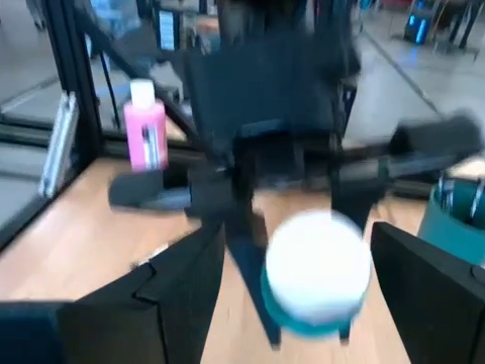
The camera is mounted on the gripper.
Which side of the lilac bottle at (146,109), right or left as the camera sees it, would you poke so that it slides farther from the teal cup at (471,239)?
right
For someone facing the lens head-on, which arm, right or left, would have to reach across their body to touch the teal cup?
right
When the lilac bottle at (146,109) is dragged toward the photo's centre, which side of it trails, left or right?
left
